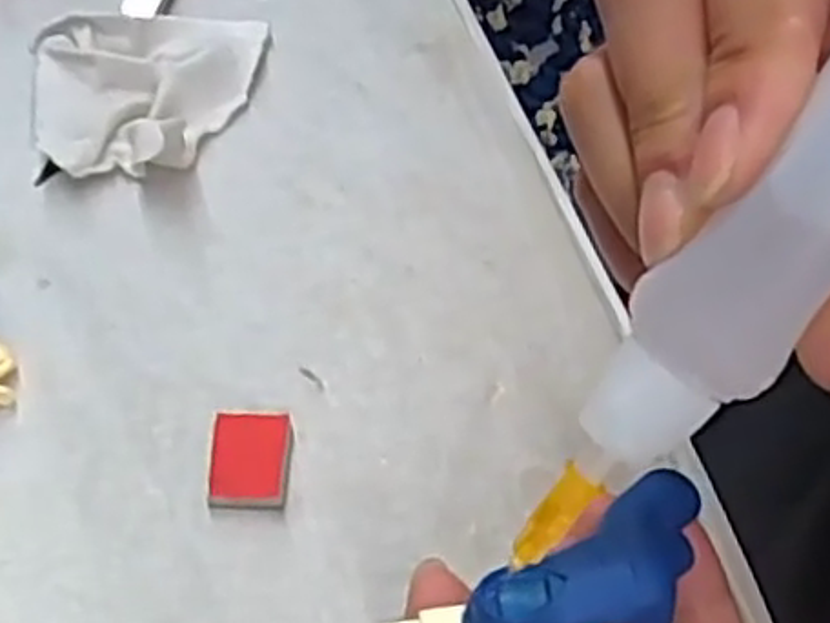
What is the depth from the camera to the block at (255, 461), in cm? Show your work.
Opposite edges: (249, 411), (249, 510)
Actual span parallel to the image plane ≈ 2.3 cm
Span in the image = 510 - 411 = 99 px
Focal length ≈ 1130 px
Depth = focal length * actual span / span in the image = 1130 * 2.3 / 99 = 26.3 cm
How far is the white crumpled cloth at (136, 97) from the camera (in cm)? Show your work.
Opposite edges: (33, 85), (255, 85)
Actual span parallel to the image plane ≈ 6.5 cm
Span in the image = 255 - 33 = 222 px
Depth = focal length * actual span / span in the image = 1130 * 6.5 / 222 = 33.1 cm
